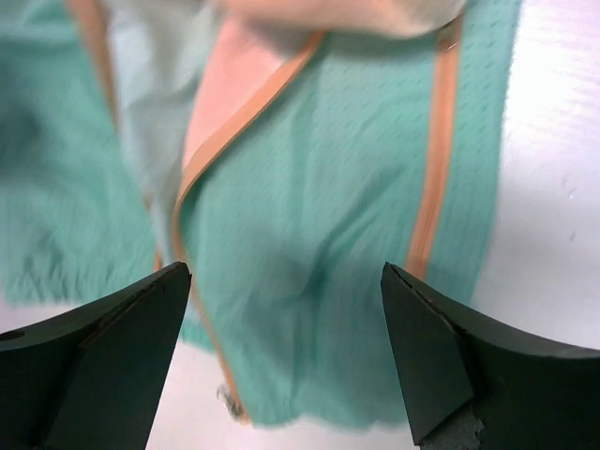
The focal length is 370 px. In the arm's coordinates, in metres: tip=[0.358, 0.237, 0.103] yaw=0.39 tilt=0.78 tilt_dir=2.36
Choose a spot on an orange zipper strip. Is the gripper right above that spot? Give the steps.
Orange zipper strip: pixel (448, 37)
Where the gripper would land: (333, 239)
Offset right in the image: about 0.055 m
Offset up in the image: about 0.106 m
Image right, in the arm's axes = (cos(yaw), sin(yaw)) = (cos(0.39), sin(0.39)) = (0.925, 0.380)
Image up, in the arm's axes = (-sin(yaw), cos(yaw)) = (-0.380, 0.925)
Move = offset right * image right + offset up * image up = 0.055 * (0.925, 0.380) + 0.106 * (-0.380, 0.925) = (0.011, 0.119) m
New position = tip + move = (0.358, 0.237) + (0.011, 0.119) = (0.369, 0.356) m
Distance to move = sqrt(0.011^2 + 0.119^2) = 0.120 m
Lined up (within 0.02 m)? 0.120 >= 0.02, so no
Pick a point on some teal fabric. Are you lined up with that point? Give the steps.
Teal fabric: pixel (78, 243)
Where the gripper would land: (333, 239)
Offset right in the image: about -0.217 m
Offset up in the image: about -0.022 m
Image right, in the arm's axes = (cos(yaw), sin(yaw)) = (cos(0.39), sin(0.39)) = (0.925, 0.380)
Image up, in the arm's axes = (-sin(yaw), cos(yaw)) = (-0.380, 0.925)
Move = offset right * image right + offset up * image up = -0.217 * (0.925, 0.380) + (-0.022) * (-0.380, 0.925) = (-0.192, -0.103) m
New position = tip + move = (0.358, 0.237) + (-0.192, -0.103) = (0.166, 0.134) m
Distance to move = sqrt((-0.192)^2 + (-0.103)^2) = 0.218 m
Lined up (within 0.02 m)? 0.218 >= 0.02, so no
